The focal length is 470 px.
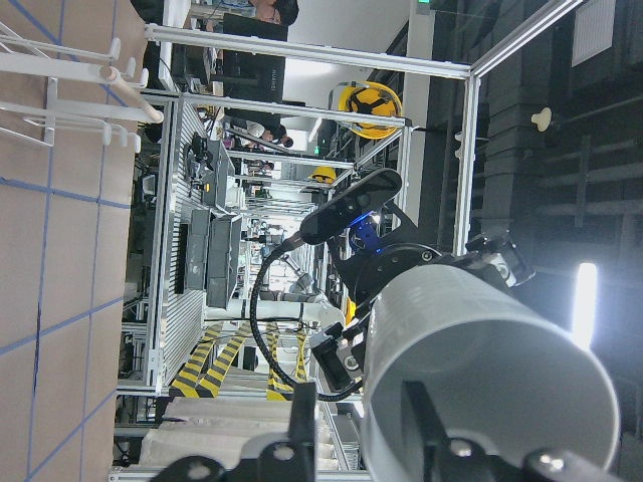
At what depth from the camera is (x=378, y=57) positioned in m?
1.312

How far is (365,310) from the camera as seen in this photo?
28.9 centimetres

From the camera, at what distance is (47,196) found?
0.771 m

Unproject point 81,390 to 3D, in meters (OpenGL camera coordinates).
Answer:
(-0.517, -0.315, -0.993)

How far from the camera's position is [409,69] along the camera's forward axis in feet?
4.347

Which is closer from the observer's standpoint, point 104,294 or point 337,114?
point 104,294

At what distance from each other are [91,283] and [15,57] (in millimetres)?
585

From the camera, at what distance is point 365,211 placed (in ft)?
1.157

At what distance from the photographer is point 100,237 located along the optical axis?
103.5 cm

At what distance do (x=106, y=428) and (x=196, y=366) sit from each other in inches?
42.33

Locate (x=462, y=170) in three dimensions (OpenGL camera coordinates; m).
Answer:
(0.405, 0.213, -1.365)

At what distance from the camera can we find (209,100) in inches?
73.43

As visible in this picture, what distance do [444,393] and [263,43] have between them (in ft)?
4.056

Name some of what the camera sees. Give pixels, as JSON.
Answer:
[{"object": "wall", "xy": [360, 24]}]

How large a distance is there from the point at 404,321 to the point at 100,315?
1.068 m

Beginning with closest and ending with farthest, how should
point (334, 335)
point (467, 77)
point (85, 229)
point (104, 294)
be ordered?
point (334, 335), point (85, 229), point (104, 294), point (467, 77)

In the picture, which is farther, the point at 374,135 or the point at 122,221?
the point at 374,135

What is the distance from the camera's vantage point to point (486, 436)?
0.197 meters
